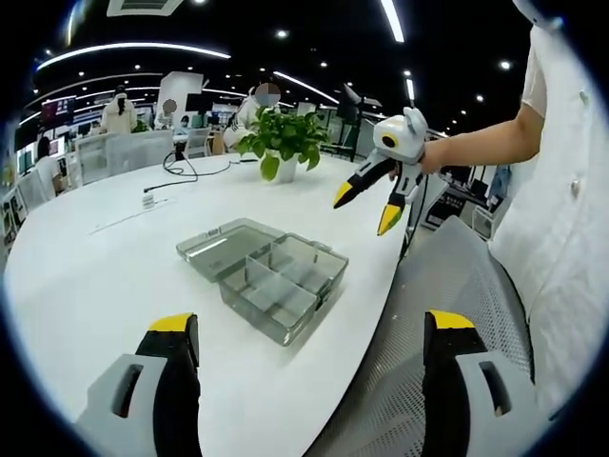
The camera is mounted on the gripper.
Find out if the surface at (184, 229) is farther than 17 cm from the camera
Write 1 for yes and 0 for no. 1
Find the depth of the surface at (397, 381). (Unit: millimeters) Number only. 154
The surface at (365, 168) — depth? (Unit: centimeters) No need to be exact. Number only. 33
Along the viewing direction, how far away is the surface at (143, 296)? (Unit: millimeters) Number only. 202
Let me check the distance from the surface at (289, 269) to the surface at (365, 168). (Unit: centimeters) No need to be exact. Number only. 22
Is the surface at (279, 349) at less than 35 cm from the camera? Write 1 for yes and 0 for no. 1
